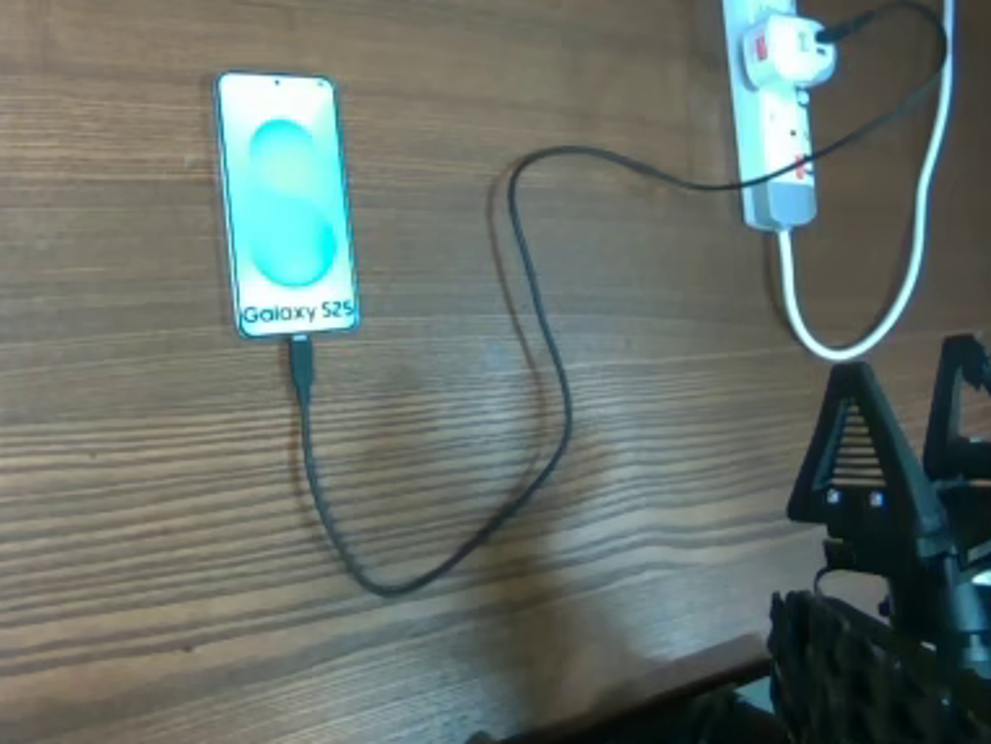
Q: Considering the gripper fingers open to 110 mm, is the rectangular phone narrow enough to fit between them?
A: yes
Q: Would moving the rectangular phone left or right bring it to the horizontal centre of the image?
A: right
